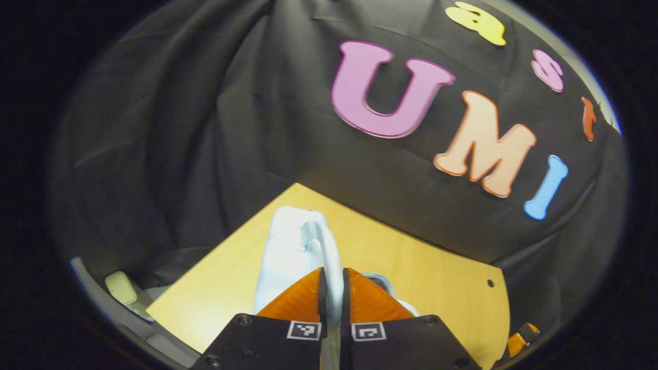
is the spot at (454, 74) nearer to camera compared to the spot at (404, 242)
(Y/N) Y.
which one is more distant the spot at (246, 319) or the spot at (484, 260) The spot at (484, 260) is more distant.
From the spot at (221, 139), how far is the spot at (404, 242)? That's roughly 86.0 centimetres.
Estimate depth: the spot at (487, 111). Roughly 38.6 centimetres from the viewpoint.
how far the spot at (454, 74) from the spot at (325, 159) That's roughly 52.3 centimetres.
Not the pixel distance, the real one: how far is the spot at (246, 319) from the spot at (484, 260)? That's roughly 95.6 centimetres.
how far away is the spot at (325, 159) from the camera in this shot 65.8 centimetres, roughly.
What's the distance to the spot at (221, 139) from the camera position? Approximately 70.7 centimetres.
